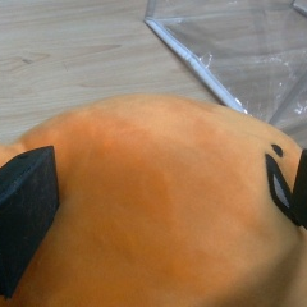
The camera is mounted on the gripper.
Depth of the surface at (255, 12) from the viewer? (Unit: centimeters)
about 38.4 centimeters

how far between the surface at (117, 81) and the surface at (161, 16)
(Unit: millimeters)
about 139 millimeters

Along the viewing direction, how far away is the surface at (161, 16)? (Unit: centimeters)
about 34.0 centimeters

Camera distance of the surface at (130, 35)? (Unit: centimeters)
about 30.6 centimeters

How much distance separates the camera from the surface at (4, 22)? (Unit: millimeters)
about 289 millimeters

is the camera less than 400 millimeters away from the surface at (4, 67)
yes

